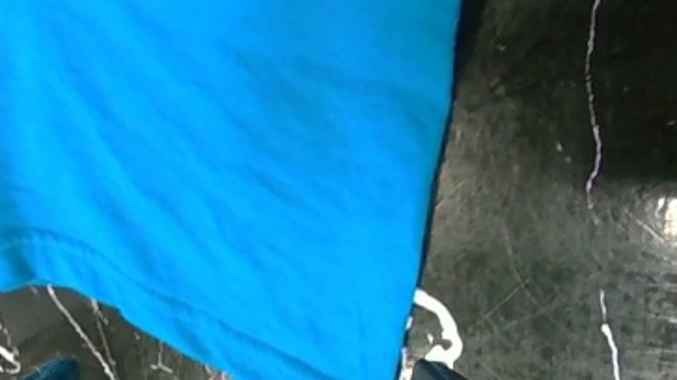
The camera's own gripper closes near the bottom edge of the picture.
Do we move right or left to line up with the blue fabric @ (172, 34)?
Left
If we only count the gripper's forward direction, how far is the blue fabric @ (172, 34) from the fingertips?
3.7 inches
